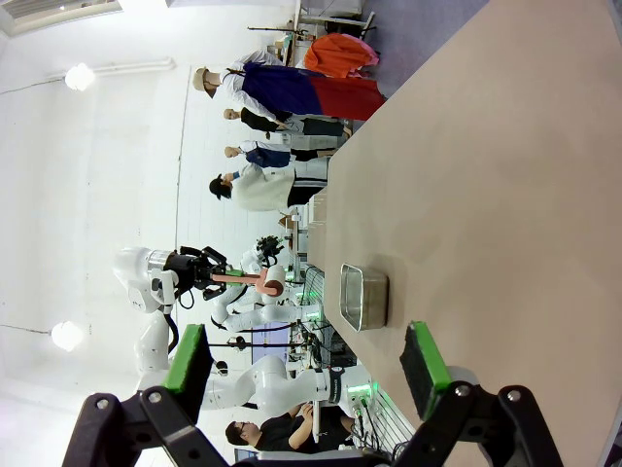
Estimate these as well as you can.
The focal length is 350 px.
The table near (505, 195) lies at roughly 13.2 in from the camera.
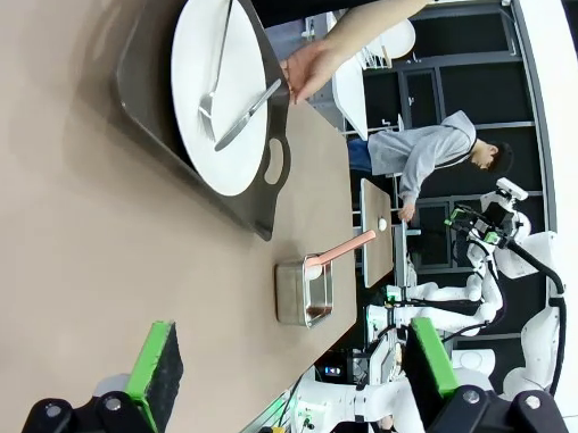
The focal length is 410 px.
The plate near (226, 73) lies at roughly 20.1 in from the camera.
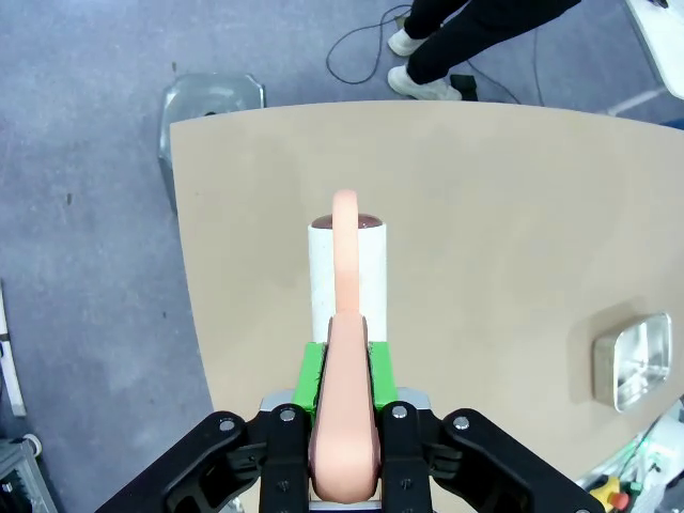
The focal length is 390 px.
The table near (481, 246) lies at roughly 18.0 in from the camera.
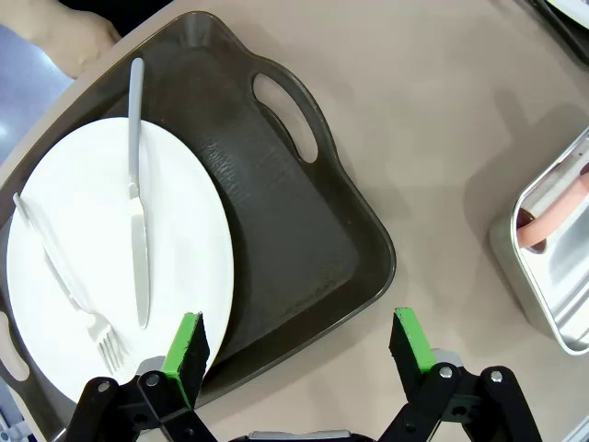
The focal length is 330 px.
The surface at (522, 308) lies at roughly 8.5 in from the camera.
